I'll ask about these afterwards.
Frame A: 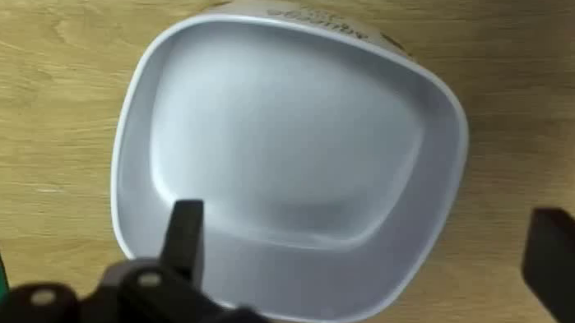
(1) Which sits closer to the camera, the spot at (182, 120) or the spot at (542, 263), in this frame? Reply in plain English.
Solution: The spot at (542, 263), I think.
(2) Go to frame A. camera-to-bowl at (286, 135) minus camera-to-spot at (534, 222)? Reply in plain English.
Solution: 0.204 meters more distance.
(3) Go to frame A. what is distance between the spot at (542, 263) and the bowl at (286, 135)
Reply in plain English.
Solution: Roughly 0.223 meters.
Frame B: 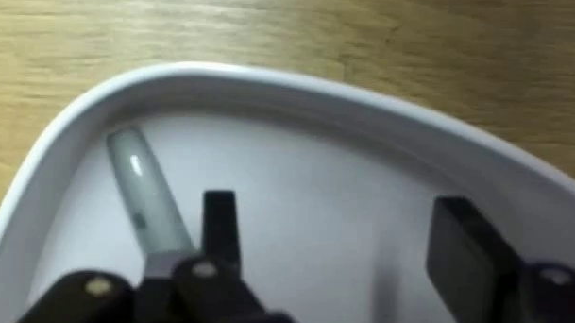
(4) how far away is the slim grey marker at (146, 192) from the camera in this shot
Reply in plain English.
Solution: Close to 0.211 meters.
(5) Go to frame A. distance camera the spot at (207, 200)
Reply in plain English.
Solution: Close to 0.391 meters.
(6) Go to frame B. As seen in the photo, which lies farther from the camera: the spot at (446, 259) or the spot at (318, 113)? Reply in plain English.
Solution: That's the spot at (318, 113).
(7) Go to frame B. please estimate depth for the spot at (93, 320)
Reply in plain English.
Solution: Looks like 0.104 meters.
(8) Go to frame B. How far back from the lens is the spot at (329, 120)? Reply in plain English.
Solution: It's 0.214 meters away.
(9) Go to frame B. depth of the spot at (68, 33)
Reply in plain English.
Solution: 0.226 meters.
